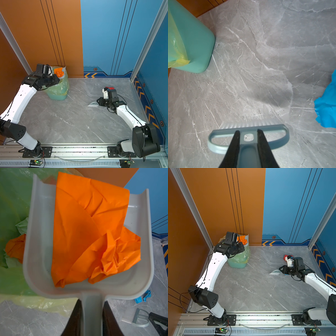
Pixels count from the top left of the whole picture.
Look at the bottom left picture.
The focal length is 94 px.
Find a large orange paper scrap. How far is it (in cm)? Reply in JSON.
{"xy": [84, 233], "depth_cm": 9.5}
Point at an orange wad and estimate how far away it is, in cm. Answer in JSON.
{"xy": [14, 248], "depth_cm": 26.2}
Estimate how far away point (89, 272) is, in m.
0.090
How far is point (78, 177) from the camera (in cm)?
9.7
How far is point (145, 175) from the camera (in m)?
0.339
